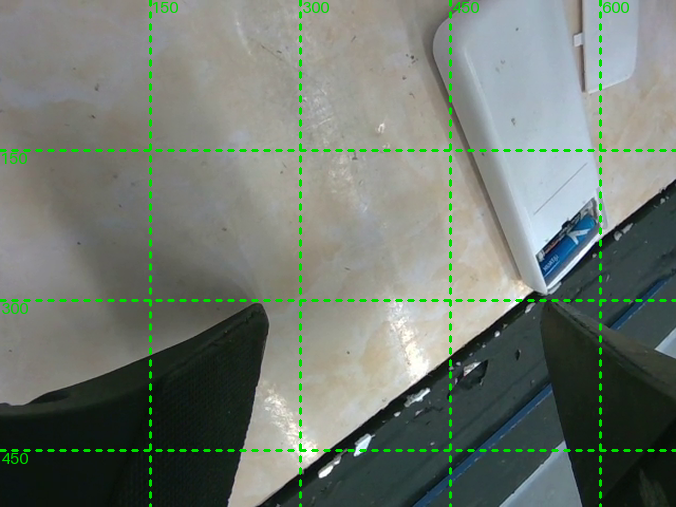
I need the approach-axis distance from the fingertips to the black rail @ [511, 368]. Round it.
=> around 3 centimetres
